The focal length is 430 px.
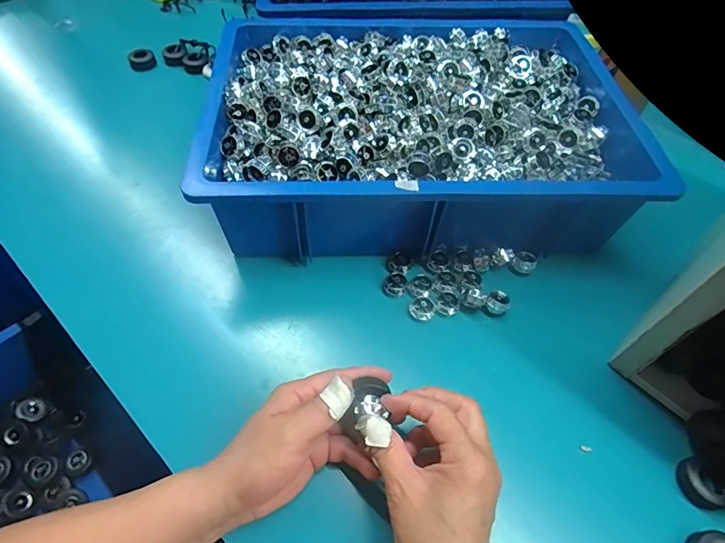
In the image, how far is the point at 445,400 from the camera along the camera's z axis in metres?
0.31

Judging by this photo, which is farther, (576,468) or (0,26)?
(0,26)

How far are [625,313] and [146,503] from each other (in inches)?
18.26

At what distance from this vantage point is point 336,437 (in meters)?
0.34

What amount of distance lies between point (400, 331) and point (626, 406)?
0.22 metres

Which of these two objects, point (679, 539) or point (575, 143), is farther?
point (575, 143)

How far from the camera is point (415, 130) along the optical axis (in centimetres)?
43.8

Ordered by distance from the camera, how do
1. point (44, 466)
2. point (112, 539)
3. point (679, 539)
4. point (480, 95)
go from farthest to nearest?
point (44, 466), point (480, 95), point (679, 539), point (112, 539)

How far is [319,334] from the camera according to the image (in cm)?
41.4

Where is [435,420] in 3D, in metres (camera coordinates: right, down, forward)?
(0.049, 0.100, 0.287)

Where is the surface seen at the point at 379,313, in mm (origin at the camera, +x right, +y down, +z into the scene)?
(17, 43, 431)

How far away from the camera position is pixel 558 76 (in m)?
0.55

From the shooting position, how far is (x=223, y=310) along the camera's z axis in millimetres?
424

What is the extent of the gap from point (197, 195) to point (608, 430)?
1.351ft

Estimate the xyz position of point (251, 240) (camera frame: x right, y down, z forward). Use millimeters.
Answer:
(-113, -31, 432)

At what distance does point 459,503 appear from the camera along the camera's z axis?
0.840ft

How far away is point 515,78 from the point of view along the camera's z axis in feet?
1.71

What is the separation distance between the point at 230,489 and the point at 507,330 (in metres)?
0.29

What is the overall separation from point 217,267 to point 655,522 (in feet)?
1.47

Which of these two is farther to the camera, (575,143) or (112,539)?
(575,143)

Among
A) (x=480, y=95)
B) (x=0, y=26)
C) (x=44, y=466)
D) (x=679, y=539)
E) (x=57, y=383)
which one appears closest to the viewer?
(x=679, y=539)

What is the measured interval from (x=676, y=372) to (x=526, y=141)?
0.874 ft

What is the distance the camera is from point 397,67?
47.7 centimetres
